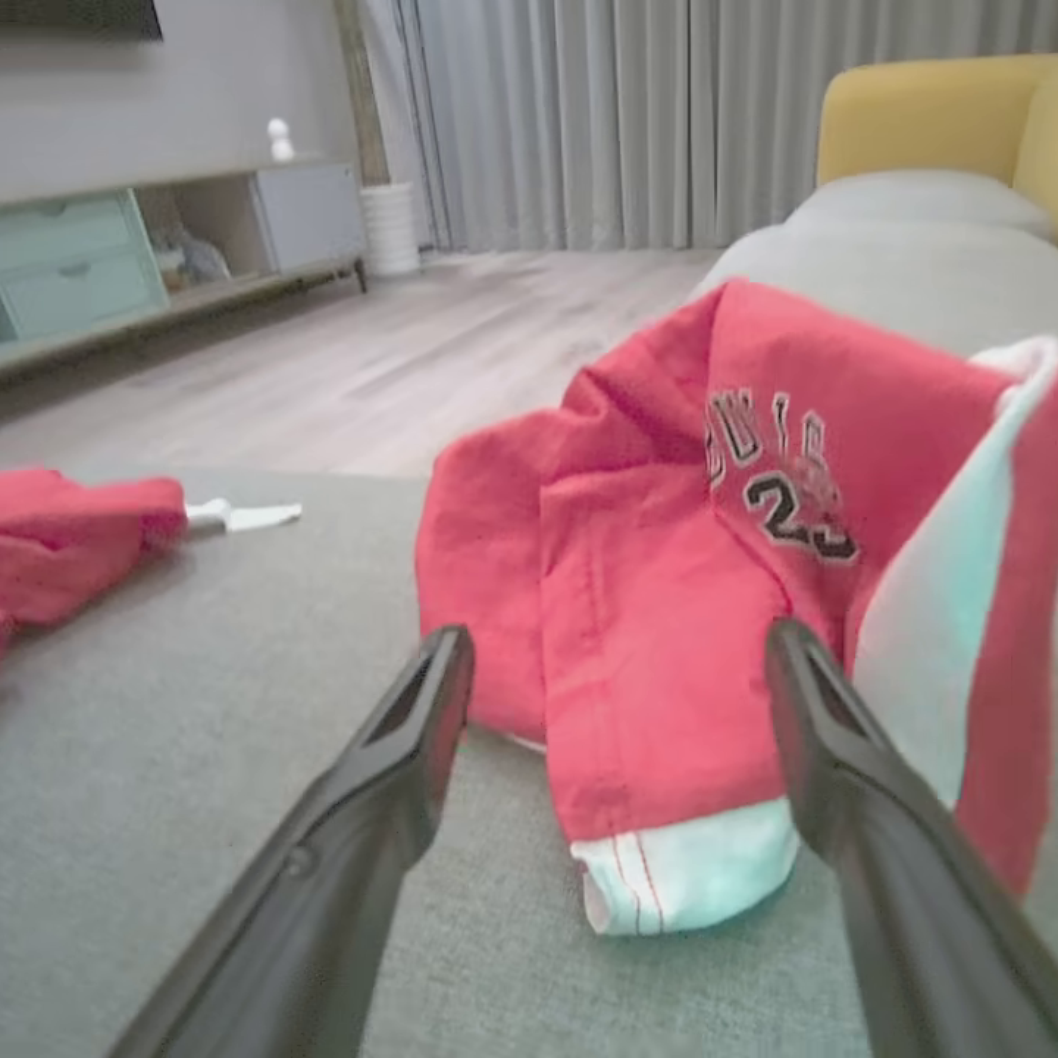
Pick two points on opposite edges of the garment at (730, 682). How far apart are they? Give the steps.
True span ~ 15.8 cm
Edges: (687, 928), (799, 298)
Span in pixels = sqrt((799 - 687)**2 + (928 - 298)**2) = 640 px
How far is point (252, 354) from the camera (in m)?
2.16
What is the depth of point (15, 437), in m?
1.67
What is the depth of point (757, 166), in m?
3.14
